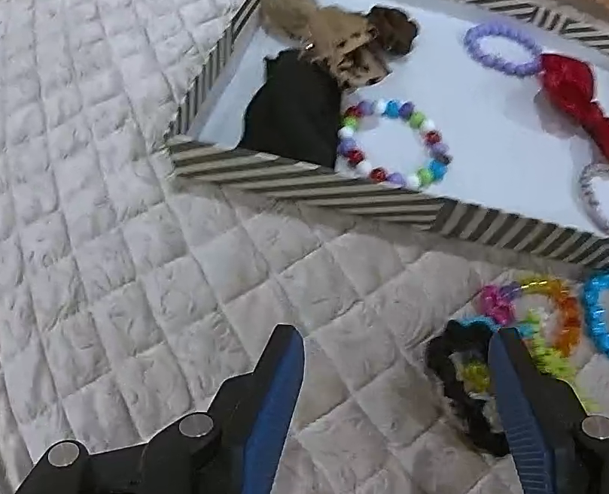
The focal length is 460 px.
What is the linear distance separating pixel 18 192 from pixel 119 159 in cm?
7.1

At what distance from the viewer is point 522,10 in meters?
0.32

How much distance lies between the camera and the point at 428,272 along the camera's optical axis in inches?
9.22

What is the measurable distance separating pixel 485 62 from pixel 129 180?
0.27 m

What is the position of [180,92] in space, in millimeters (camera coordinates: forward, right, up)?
(292, -86, 100)

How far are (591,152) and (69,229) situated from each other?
13.53 inches

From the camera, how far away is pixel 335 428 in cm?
19.3

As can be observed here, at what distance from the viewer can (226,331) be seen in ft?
0.70

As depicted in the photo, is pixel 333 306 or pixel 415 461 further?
pixel 333 306

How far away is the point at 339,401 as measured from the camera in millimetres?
200

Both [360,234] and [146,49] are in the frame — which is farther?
[146,49]

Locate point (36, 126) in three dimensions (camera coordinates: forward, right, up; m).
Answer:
(0.274, -0.188, 0.078)

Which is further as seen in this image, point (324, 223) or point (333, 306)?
point (324, 223)

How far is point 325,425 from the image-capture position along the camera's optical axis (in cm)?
19.4

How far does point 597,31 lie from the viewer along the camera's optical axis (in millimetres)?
308

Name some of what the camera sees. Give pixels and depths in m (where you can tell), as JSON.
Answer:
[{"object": "purple ring", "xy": [502, 46]}, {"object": "striped tray", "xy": [318, 183], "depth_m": 0.226}, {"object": "quilted bed cover", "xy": [24, 204], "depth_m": 0.244}, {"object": "multicoloured bead bracelet", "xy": [397, 144]}, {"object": "black scrunchie", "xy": [455, 389], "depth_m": 0.187}, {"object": "red bow", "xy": [585, 107], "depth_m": 0.273}]

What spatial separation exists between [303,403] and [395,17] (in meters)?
0.26

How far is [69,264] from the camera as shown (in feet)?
0.74
